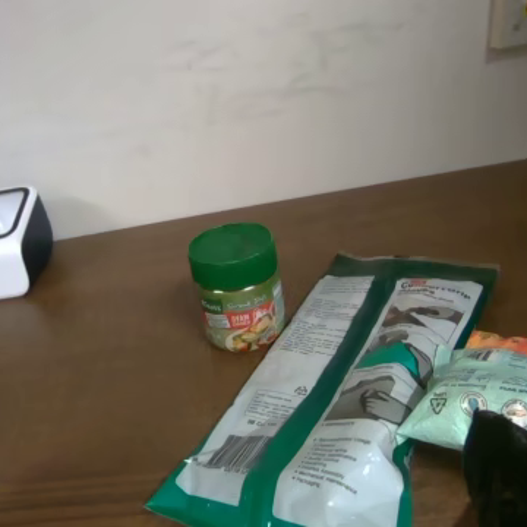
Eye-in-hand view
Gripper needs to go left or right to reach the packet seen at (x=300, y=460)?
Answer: right
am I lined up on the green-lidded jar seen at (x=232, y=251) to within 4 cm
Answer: no
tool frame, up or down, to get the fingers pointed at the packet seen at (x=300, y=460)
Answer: down
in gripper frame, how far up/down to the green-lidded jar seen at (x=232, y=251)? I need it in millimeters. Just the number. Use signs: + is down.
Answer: 66
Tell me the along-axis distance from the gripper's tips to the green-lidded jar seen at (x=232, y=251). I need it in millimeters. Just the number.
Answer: 247
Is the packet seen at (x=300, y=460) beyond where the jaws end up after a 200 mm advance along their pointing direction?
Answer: no
